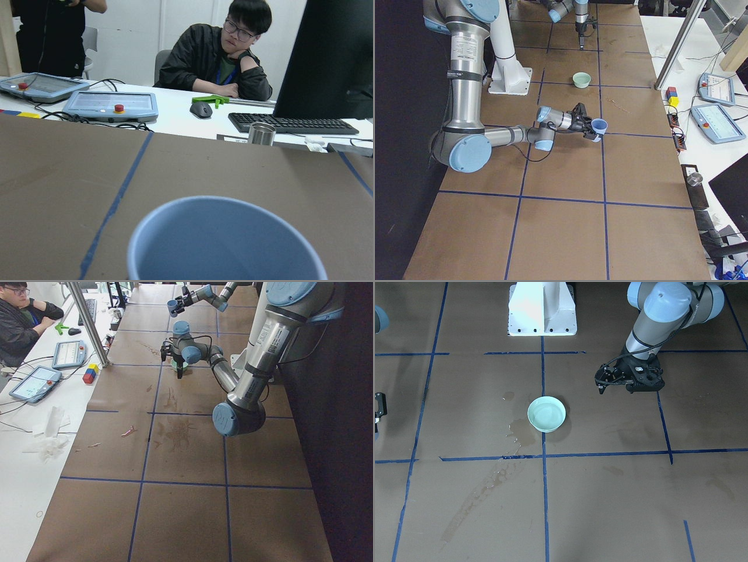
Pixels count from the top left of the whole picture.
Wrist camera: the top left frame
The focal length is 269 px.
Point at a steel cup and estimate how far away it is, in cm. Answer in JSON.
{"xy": [262, 134], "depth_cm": 69.2}
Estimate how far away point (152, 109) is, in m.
0.912
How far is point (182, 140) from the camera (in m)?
0.618
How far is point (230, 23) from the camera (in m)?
1.047
